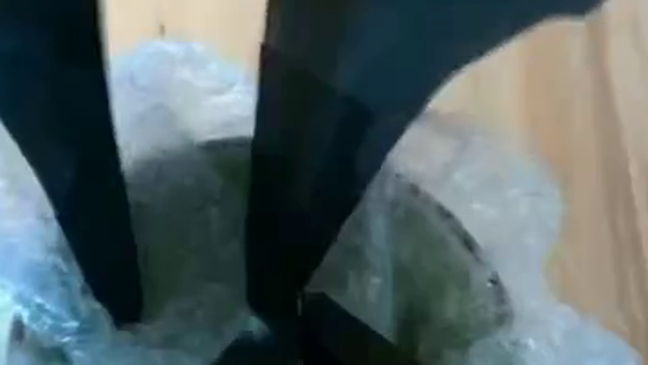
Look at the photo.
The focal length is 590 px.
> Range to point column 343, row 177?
Roughly 0.086 metres.
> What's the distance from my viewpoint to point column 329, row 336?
Roughly 0.086 metres.
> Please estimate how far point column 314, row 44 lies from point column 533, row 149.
Roughly 0.138 metres.
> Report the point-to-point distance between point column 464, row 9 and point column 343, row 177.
Roughly 0.028 metres.
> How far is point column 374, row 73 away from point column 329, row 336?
Roughly 0.039 metres.
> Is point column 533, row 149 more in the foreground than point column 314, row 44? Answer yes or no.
No.
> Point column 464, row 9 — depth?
Roughly 0.070 metres.
